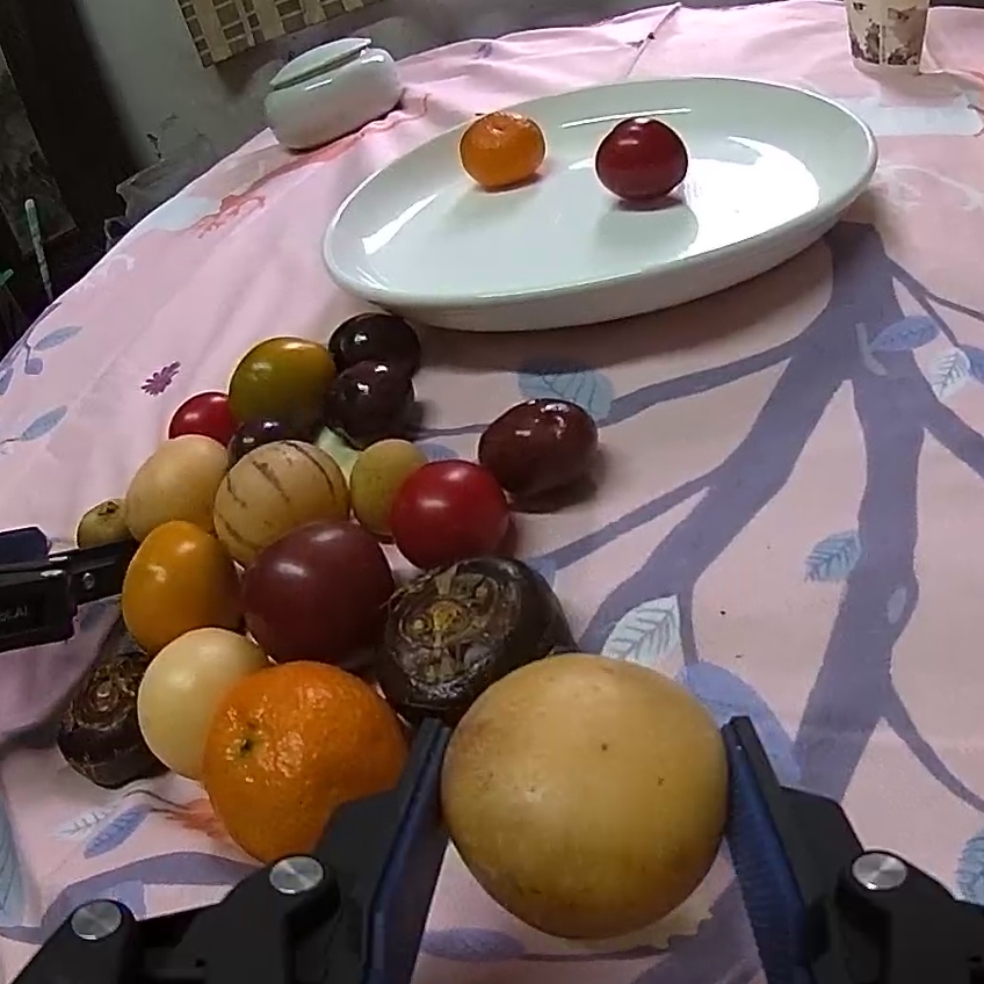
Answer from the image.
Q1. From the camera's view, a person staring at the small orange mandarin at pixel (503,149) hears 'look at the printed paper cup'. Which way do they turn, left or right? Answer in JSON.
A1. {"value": "right"}

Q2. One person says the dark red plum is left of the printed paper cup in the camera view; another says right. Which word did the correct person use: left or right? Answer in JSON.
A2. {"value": "left"}

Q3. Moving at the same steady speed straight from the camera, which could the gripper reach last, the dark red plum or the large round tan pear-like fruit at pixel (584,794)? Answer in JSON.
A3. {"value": "the dark red plum"}

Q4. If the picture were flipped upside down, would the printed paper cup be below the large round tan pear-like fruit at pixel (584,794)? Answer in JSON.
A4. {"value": "yes"}

